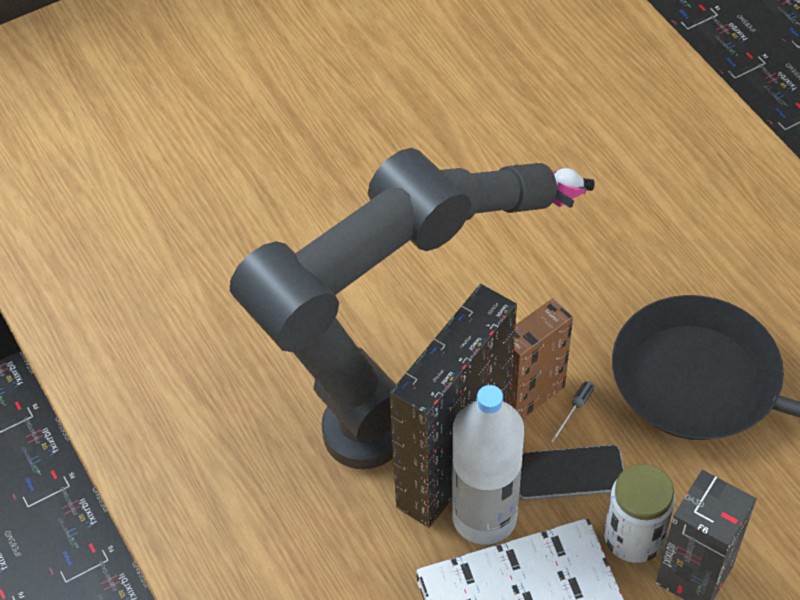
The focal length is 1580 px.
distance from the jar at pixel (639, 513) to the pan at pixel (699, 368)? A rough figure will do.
around 0.3 metres
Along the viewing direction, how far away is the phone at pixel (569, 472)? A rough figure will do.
around 2.2 metres
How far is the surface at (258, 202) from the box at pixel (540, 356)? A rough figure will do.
around 0.6 metres
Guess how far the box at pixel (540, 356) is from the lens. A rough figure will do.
around 2.1 metres
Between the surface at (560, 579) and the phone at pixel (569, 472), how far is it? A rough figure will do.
around 0.2 metres
